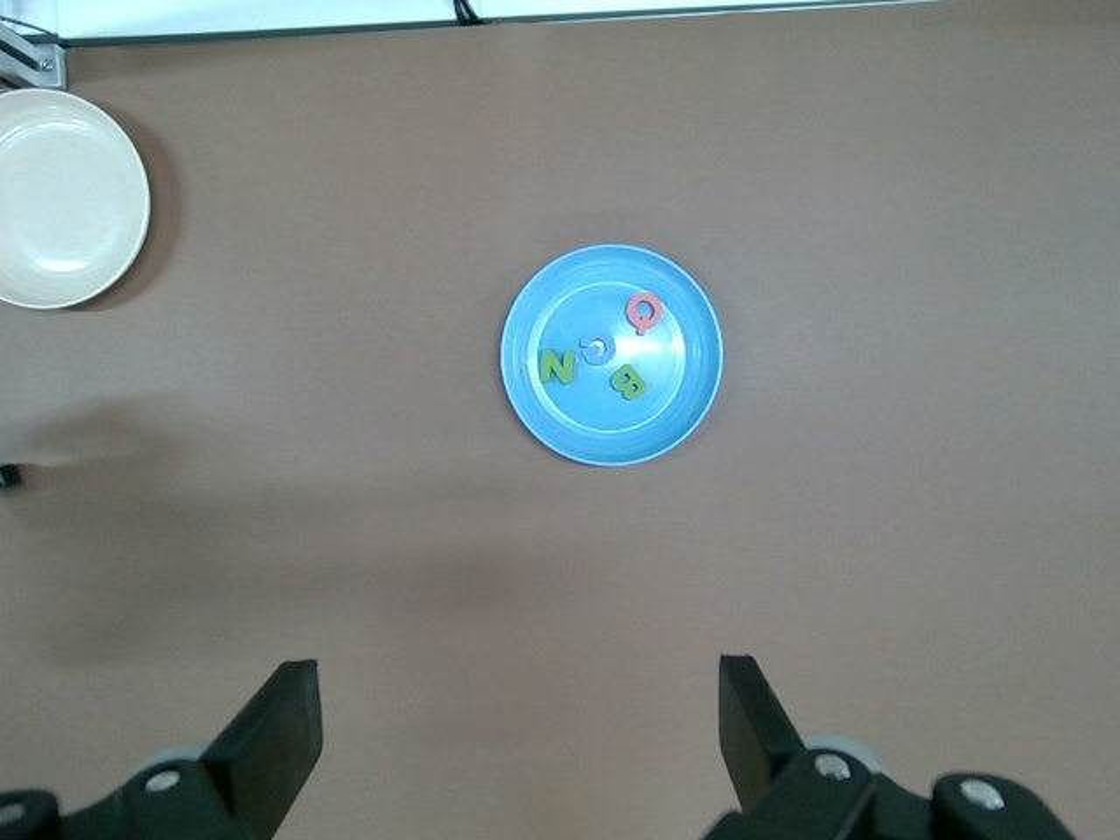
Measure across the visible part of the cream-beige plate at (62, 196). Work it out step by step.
Real span ≈ 19.4 cm
Edges: (76, 97), (76, 305)
Apparent span = 305 − 97 = 208 px
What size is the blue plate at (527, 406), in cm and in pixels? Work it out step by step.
Real span ≈ 20.0 cm
Edges: (499, 356), (723, 356)
Apparent span = 723 − 499 = 224 px
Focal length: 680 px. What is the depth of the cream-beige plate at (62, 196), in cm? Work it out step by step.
Distance from the camera = focal length × real span / apparent span = 680 × 19.4 / 208 = 63.4 cm
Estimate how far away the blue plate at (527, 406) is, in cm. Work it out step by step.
Distance from the camera = focal length × real span / apparent span = 680 × 20.0 / 224 = 60.7 cm
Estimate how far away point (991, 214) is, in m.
0.61
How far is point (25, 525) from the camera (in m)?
0.65
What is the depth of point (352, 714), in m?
0.64
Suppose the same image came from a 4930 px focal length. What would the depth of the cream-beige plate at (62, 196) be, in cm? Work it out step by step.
Distance from the camera = focal length × real span / apparent span = 4930 × 19.4 / 208 = 459.8 cm
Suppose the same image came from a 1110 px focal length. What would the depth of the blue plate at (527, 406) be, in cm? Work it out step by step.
Distance from the camera = focal length × real span / apparent span = 1110 × 20.0 / 224 = 99.1 cm
